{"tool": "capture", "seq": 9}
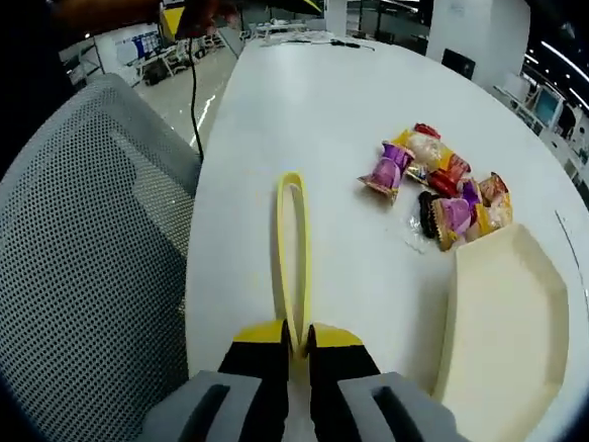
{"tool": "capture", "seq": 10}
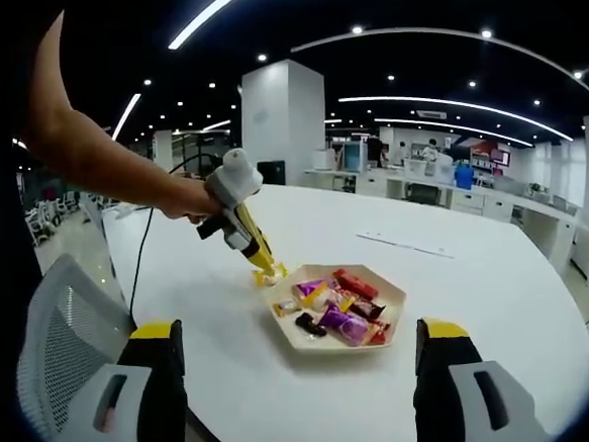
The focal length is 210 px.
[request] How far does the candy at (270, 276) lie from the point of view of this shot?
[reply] 0.382 m from the camera.
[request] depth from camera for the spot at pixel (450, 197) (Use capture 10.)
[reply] Somewhere near 1.968 m.
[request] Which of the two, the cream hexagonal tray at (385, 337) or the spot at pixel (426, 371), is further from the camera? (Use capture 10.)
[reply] The cream hexagonal tray at (385, 337) is the farther one.
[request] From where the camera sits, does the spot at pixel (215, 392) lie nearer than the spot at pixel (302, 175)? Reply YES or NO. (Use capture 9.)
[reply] YES
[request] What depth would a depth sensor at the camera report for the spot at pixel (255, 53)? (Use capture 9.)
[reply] Approximately 0.652 m.
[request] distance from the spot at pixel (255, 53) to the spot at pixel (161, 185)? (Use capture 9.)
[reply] I get 0.795 m.
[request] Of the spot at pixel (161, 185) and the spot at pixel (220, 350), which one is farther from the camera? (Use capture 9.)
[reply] The spot at pixel (161, 185) is the more distant one.
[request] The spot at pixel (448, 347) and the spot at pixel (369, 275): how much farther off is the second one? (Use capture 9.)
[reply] Something like 0.056 m.
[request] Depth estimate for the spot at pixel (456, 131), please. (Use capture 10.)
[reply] 4.654 m from the camera.
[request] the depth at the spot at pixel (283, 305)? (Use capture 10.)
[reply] It's about 0.307 m away.
